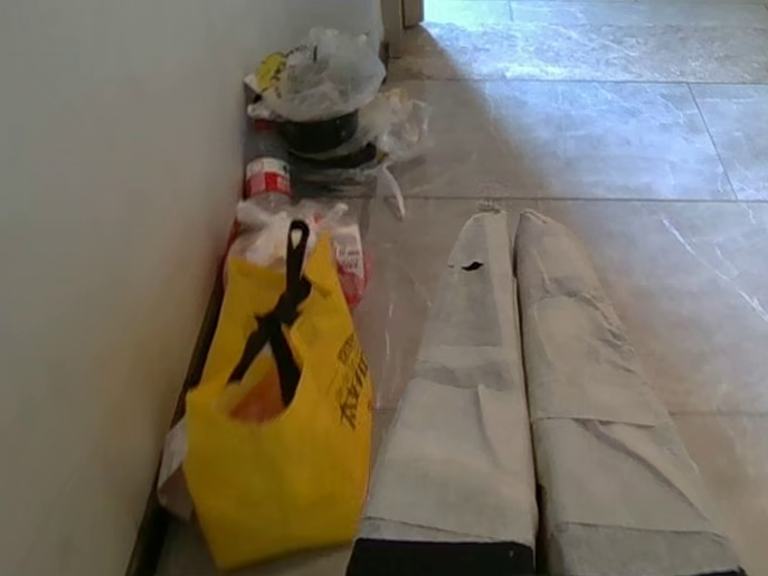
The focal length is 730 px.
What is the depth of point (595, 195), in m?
1.192
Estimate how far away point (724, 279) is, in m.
1.053
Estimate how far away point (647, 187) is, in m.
1.206
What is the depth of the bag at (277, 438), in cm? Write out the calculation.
True span ≈ 27.8 cm
Edges: (273, 556), (284, 274)
Apparent span = √((284 - 273)² + (556 - 274)²) = 282 px
Depth = focal length × true span / apparent span = 730 × 27.8 / 282 = 72.0 cm
